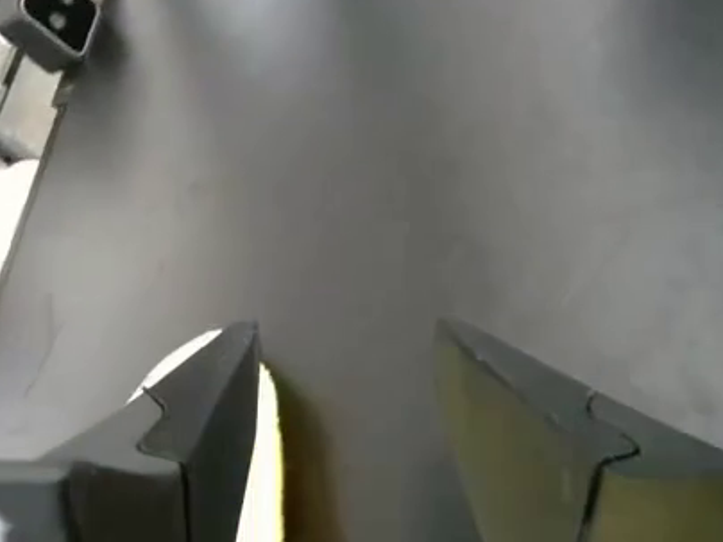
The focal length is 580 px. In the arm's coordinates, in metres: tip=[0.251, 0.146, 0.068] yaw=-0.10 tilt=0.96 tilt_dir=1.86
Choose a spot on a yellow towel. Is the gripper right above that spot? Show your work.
Yellow towel: pixel (272, 439)
Spot straight below the gripper: (447, 417)
Gap right in the image ≈ -0.047 m
Gap up in the image ≈ -0.006 m
Image right, in the arm's axes = (cos(yaw), sin(yaw)) = (cos(-0.10), sin(-0.10)) = (0.995, -0.100)
Image up, in the arm's axes = (-sin(yaw), cos(yaw)) = (0.100, 0.995)
Move = gap right · image right + gap up · image up = -0.047 · (0.995, -0.100) + (-0.006) · (0.100, 0.995) = (-0.047, -0.001) m
Goal = tip + move = (0.251, 0.146) + (-0.047, -0.001) = (0.204, 0.145) m
Length of the move = √((-0.047)² + (-0.001)²) = 0.047 m
Lined up (within 0.02 m)? 0.047 ≥ 0.02, so no
